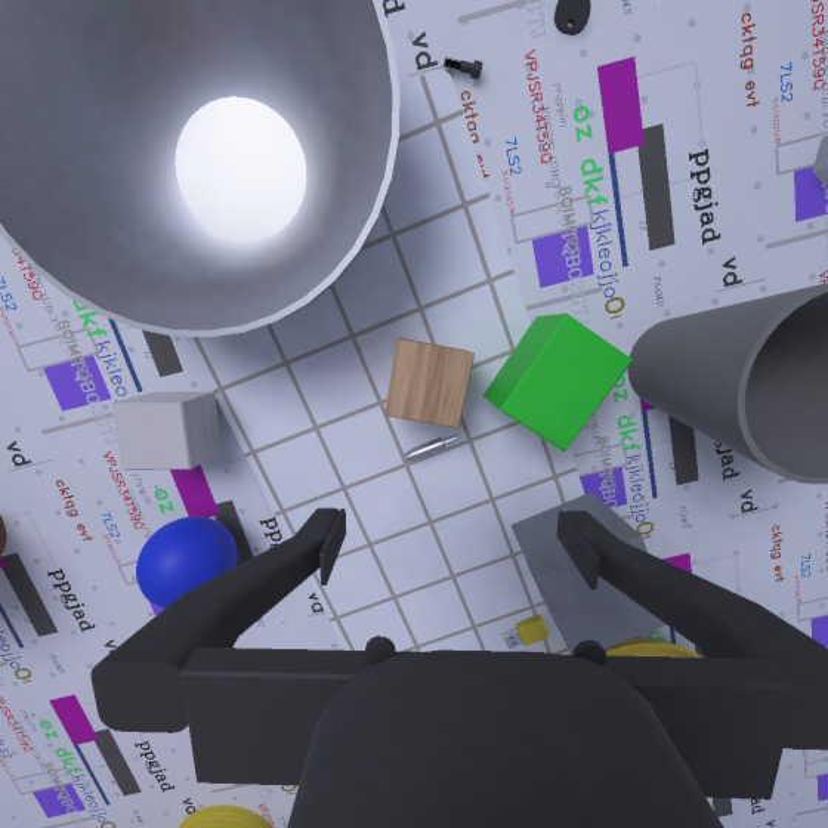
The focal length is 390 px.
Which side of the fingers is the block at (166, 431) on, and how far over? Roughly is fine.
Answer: 6 in left
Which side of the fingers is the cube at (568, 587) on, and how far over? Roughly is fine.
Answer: 3 in right
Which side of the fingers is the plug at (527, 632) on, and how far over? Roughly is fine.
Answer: 3 in right
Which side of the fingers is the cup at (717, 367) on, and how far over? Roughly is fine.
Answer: 5 in right
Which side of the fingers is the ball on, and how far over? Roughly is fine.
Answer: 6 in left
